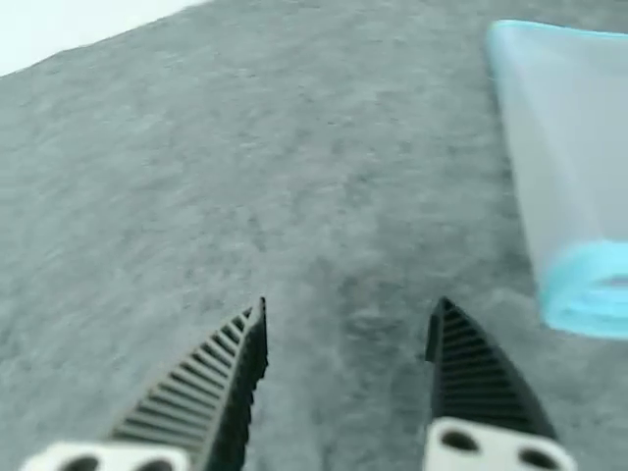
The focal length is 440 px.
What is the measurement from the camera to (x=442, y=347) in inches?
3.88

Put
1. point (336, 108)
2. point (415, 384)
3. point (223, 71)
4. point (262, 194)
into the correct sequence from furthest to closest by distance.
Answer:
point (223, 71)
point (336, 108)
point (262, 194)
point (415, 384)

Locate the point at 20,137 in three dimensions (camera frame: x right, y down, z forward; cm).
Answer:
(-21.3, -7.2, 32.4)

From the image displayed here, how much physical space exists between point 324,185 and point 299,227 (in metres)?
0.030

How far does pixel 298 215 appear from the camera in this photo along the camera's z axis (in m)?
0.253

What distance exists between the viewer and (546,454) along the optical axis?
0.070m

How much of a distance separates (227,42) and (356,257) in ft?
0.693

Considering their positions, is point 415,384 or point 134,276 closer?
point 415,384

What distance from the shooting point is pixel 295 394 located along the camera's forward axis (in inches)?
8.07

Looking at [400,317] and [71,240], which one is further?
[71,240]

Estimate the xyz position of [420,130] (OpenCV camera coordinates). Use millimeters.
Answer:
(66, -64, 270)

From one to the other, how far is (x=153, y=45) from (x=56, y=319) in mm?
225

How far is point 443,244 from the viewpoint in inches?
9.09

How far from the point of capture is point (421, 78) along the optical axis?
291 millimetres

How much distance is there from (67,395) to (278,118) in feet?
0.657

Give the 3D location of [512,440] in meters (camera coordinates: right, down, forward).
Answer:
(0.033, 0.033, 0.072)

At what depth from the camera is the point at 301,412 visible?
20.1 cm

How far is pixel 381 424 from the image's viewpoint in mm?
194

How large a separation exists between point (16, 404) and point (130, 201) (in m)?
0.126

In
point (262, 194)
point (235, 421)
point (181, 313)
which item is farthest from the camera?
point (262, 194)

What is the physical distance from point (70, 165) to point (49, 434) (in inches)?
6.78

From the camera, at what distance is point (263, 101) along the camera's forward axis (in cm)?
30.3

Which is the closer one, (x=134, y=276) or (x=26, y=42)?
(x=134, y=276)
